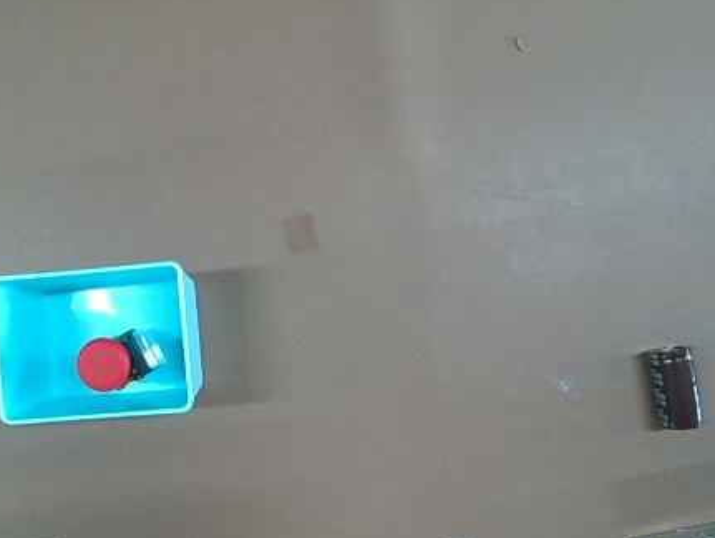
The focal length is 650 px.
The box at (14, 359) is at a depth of 45.6 cm.
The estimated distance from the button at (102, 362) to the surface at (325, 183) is 22.3 cm.
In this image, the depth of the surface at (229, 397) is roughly 51.1 cm.
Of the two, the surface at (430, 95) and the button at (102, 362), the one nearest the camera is the button at (102, 362).
